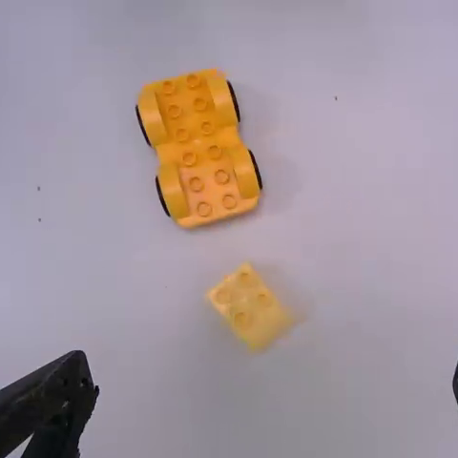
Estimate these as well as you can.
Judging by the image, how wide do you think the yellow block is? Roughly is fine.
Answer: I'd put it at 3 cm.
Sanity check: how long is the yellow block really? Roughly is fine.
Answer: around 5 cm
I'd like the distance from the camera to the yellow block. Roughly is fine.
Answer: The camera is 22 cm from the yellow block.
